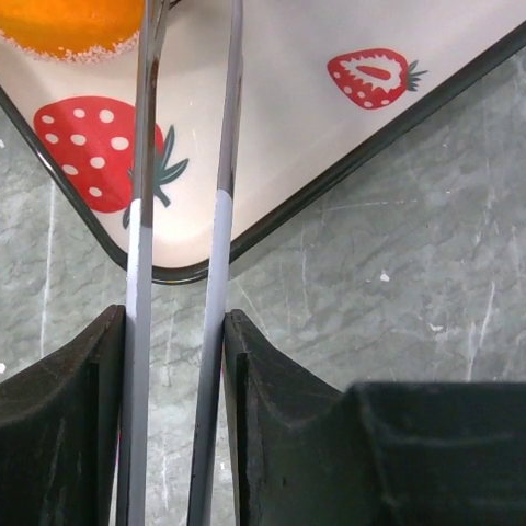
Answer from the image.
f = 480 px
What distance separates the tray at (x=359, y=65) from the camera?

Somewhere near 23.3 cm.

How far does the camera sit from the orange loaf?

Maybe 20.7 cm.

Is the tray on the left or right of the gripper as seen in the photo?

Right.

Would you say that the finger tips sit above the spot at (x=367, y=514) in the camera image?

Yes.

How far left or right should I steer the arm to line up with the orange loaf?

Best guess: 5.2 cm to the left.

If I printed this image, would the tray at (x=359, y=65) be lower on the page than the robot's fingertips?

No.

